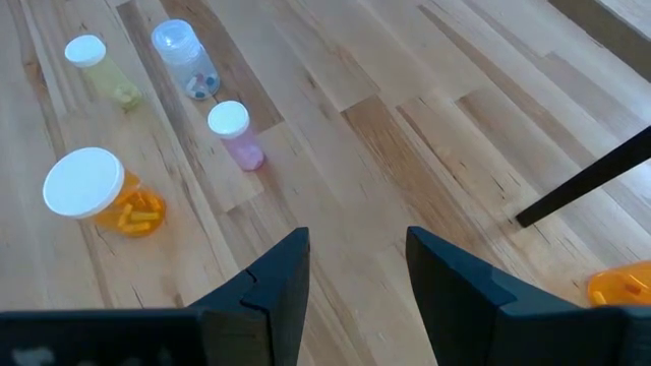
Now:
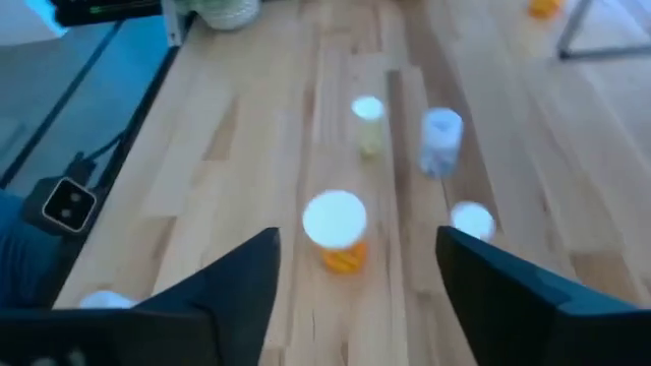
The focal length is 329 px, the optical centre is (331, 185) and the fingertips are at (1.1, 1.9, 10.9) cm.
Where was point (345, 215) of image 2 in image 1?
[94, 173]
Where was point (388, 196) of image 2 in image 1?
[168, 139]
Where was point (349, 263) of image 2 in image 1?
[148, 220]
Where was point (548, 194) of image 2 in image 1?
[311, 70]
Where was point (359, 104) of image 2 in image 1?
[72, 48]
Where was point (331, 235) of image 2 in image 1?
[85, 200]
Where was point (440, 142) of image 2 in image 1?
[181, 56]
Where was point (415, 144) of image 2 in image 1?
[172, 72]
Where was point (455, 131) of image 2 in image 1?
[192, 39]
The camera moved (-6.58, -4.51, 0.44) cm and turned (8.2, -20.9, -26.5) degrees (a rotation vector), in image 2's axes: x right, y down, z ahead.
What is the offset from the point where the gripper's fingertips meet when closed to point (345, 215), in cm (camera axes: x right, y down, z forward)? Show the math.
Same point in image 1: (94, 173)
Lens distortion: small
With the camera's turn undone = (94, 173) rotated by (-8.2, 20.9, 26.5) degrees = (256, 155)
Disparity in x = 256 - 345 = -89 px
Pixels from centre = 256 - 331 = -75 px
Depth = (focal length * move right - pixels from centre * move ahead) / disparity = (329 * (-6.58) - (-75) * 0.44) / (-89) = (-2164.82 - (-33)) / (-89) = -2131.82 / (-89) = 24.0 cm
Right of the camera = (x - centre x) * depth / focal length = (345 - 331) * 24.0 / 329 = 1.0 cm
Down from the camera = (y - centre y) * depth / focal length = (215 - 185) * 24.0 / 329 = 2.2 cm
Offset = (right, down, depth) - fingertips = (1.0, 2.2, 24.0) - (1.1, 1.9, 10.9) = (-0.1, 0.3, 13.1) cm
Would the fingertips close on that exact spot? no
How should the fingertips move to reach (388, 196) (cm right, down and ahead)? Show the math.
Same point in image 1: (168, 139)
Lens distortion: small
With the camera's turn undone = (168, 139) rotated by (-8.2, 20.9, 26.5) degrees = (320, 153)
Disparity in x = 320 - 388 = -68 px
Pixels from centre = 320 - 331 = -11 px
Depth = (focal length * move right - pixels from centre * move ahead) / disparity = (329 * (-6.58) - (-11) * 0.44) / (-68) = (-2164.82 - (-4.84)) / (-68) = -2159.98 / (-68) = 31.8 cm
Right of the camera = (x - centre x) * depth / focal length = (388 - 331) * 31.8 / 329 = 5.5 cm
Down from the camera = (y - centre y) * depth / focal length = (196 - 185) * 31.8 / 329 = 1.1 cm
Offset = (right, down, depth) - fingertips = (5.5, 1.1, 31.8) - (1.1, 1.9, 10.9) = (4.4, -0.8, 20.9) cm
Would the fingertips close on that exact spot? no
